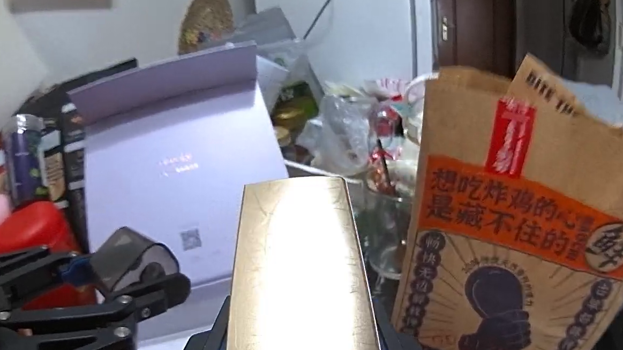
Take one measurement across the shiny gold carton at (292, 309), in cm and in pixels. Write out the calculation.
Physical size ~ 4.5 cm
Edges: (229, 309), (373, 309)
Size in the image = 373 - 229 = 144 px
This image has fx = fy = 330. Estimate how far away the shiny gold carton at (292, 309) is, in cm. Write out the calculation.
Depth = focal length * physical size / size in the image = 330 * 4.5 / 144 = 10.3 cm
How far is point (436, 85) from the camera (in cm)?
13.7
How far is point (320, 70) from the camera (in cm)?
88.8
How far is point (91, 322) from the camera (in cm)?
11.6
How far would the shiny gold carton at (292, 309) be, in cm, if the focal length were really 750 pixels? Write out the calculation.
Depth = focal length * physical size / size in the image = 750 * 4.5 / 144 = 23.4 cm
